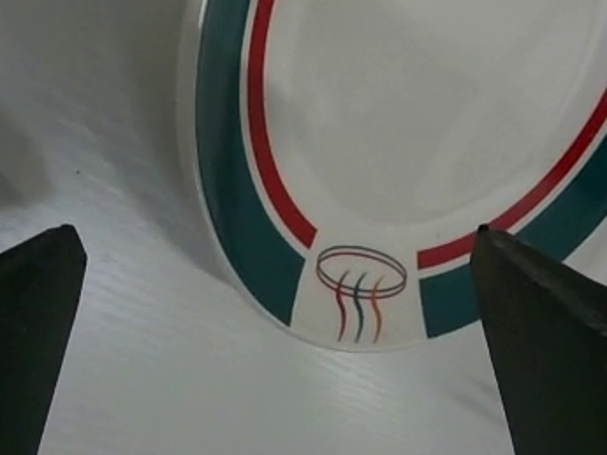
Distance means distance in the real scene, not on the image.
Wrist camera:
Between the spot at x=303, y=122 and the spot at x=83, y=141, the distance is 57 millimeters.
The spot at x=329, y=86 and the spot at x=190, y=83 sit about 53 millimeters from each other.
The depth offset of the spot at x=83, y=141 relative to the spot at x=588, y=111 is -94 millimeters.
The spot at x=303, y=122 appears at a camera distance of 179 millimeters.
